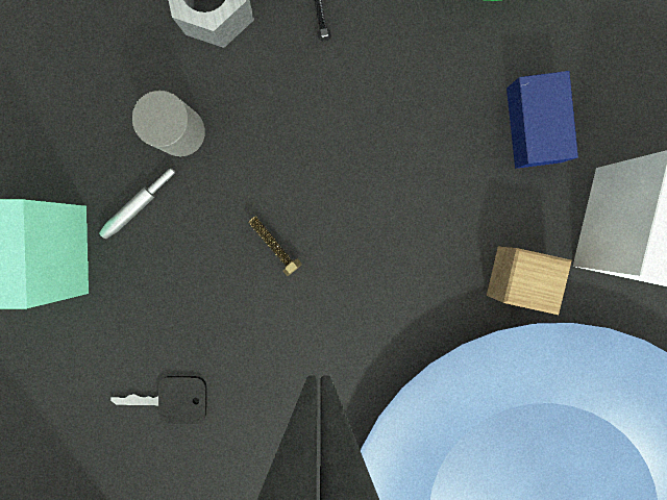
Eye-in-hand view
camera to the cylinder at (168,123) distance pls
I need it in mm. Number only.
217
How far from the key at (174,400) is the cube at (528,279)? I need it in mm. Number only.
202
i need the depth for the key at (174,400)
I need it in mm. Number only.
249
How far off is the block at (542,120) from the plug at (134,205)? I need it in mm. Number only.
220
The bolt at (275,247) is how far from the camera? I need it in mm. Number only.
241
